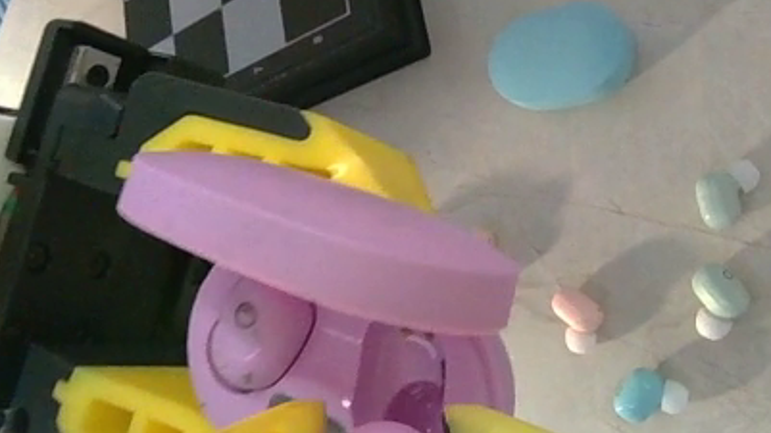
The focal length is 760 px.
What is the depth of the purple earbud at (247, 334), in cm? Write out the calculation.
Physical size: about 1.5 cm
Edges: (218, 320), (295, 358)
Apparent size = sqrt((295 - 218)^2 + (358 - 320)^2) = 86 px
Distance from the camera = focal length * physical size / apparent size = 760 * 1.5 / 86 = 13.3 cm
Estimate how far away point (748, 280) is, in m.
0.283
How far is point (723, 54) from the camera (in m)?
0.300
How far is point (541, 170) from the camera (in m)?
0.337
